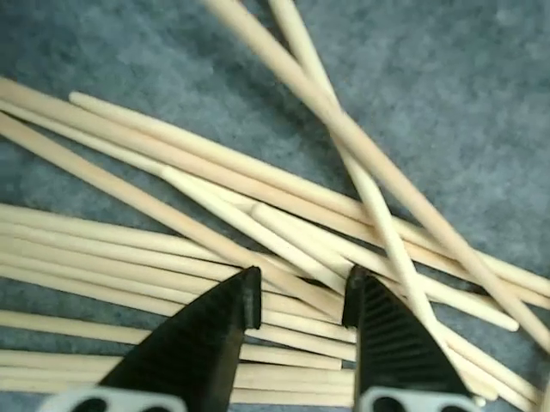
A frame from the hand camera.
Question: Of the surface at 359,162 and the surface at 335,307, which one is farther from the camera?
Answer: the surface at 335,307

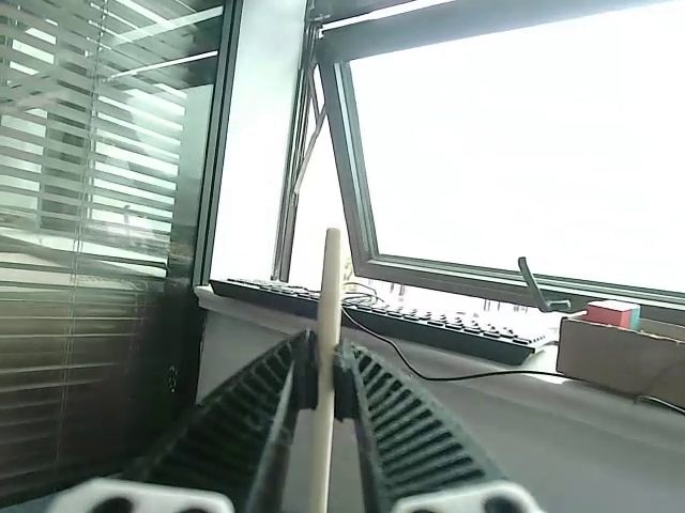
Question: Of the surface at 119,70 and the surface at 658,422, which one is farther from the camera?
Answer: the surface at 119,70

